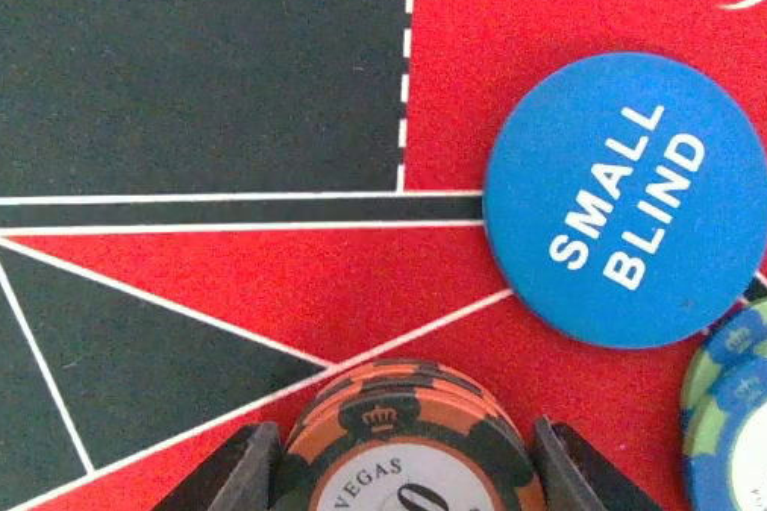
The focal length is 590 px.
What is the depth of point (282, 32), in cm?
9.8
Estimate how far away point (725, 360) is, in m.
0.098
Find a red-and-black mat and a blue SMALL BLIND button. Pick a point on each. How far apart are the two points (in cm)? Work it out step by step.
Red-and-black mat: pixel (185, 79), depth ~ 9.7 cm
Blue SMALL BLIND button: pixel (628, 197), depth ~ 9.7 cm
Difference in the image plane ~ 7.5 cm
Depth difference = 9.7 - 9.7 = 0.0 cm
Distance = sqrt(difference in the image plane**2 + depth difference**2) = sqrt(7.5**2 + 0.0**2) = 7.5 cm
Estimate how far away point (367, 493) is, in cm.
8.3
